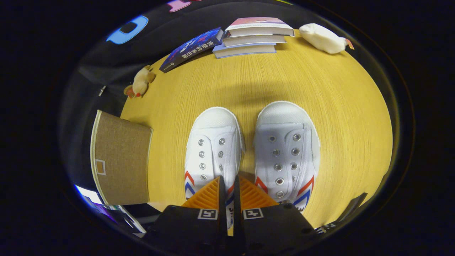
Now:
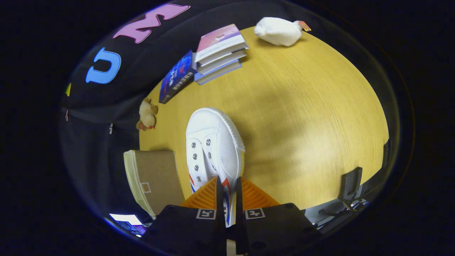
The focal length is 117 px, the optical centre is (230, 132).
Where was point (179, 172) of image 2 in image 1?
[149, 158]
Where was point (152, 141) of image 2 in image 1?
[134, 111]
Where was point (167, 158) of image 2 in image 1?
[139, 135]
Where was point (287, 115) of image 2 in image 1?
[323, 119]
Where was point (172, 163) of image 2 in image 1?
[144, 143]
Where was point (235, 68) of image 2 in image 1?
[268, 52]
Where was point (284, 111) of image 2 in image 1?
[320, 113]
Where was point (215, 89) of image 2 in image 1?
[234, 66]
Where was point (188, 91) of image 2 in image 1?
[200, 63]
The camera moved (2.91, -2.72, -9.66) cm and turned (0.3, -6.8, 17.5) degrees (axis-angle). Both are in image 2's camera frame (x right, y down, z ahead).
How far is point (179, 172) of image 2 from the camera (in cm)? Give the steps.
Match in image 1: (149, 158)
Lens distortion: too large to triangulate
Estimated depth ≈ 37.5 cm
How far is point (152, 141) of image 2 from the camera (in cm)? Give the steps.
Match in image 1: (134, 111)
Lens distortion: too large to triangulate
Estimated depth ≈ 51.8 cm
